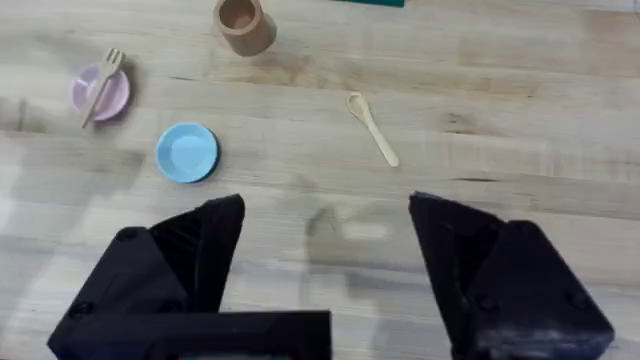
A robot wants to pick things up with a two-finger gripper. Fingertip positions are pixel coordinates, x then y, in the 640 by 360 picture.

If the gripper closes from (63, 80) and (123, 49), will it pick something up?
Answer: No

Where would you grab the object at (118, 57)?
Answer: [[78, 117], [132, 75]]

